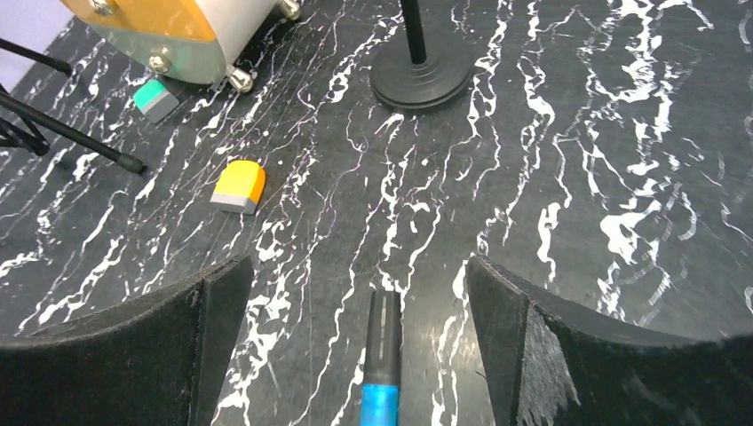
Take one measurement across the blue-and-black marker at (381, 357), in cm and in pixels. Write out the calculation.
Physical size ~ 2.7 cm
Opposite edges: (365, 356), (400, 359)
Size in the image = sqrt((400 - 365)**2 + (359 - 356)**2) = 35 px
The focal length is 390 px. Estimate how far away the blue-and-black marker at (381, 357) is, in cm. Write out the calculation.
Distance = focal length * physical size / size in the image = 390 * 2.7 / 35 = 30.1 cm
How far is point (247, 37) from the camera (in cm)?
42.8
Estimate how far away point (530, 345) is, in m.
0.09
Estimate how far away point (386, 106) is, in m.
0.41
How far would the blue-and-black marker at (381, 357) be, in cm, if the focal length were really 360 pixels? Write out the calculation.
Distance = focal length * physical size / size in the image = 360 * 2.7 / 35 = 27.8 cm
